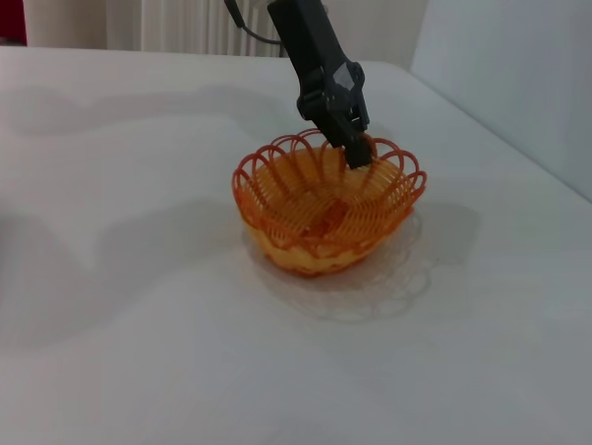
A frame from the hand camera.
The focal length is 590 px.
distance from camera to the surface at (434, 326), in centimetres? 37.0 cm, roughly.
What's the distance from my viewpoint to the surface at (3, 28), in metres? 2.531 m from the camera.
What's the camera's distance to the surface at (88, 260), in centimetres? 38.5 cm.
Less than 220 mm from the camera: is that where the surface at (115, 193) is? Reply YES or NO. NO
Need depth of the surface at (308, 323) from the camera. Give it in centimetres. Looks like 35.8 cm.
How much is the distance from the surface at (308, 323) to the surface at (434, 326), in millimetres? 79 mm
